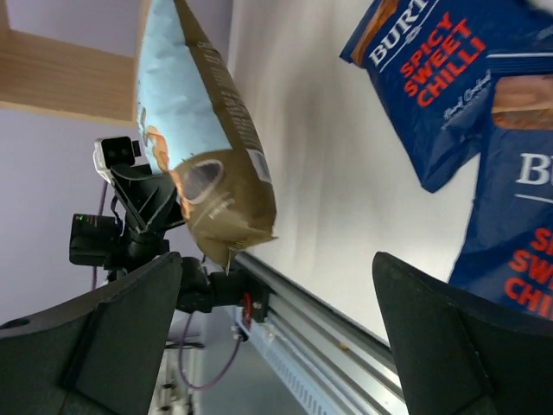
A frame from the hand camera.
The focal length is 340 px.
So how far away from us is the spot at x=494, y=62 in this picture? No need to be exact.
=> 214 millimeters
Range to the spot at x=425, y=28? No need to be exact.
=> 266 millimeters
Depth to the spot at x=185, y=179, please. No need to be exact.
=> 279 millimeters
